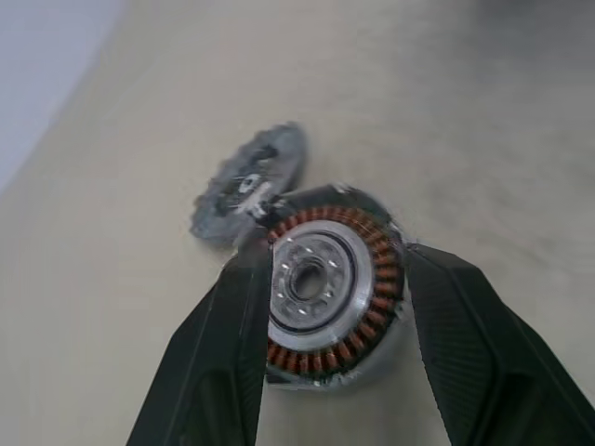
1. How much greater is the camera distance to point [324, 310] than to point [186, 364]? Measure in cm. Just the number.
6.6
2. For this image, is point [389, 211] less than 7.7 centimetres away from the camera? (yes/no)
No
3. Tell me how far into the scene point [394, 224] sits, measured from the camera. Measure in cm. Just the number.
13.6
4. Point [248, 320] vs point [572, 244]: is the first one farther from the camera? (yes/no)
No
